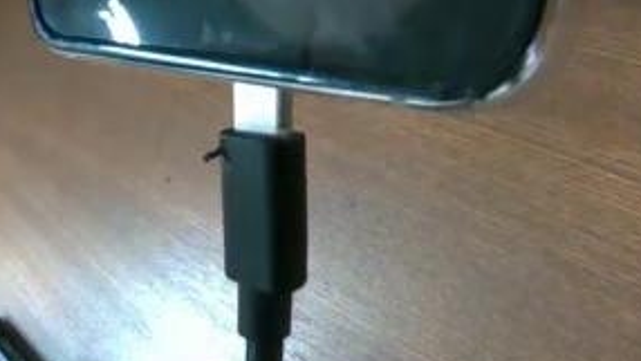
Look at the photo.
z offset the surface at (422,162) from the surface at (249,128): 254 millimetres
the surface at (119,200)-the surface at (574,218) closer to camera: the surface at (574,218)
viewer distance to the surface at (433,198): 335 millimetres
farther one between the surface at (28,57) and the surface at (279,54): the surface at (28,57)
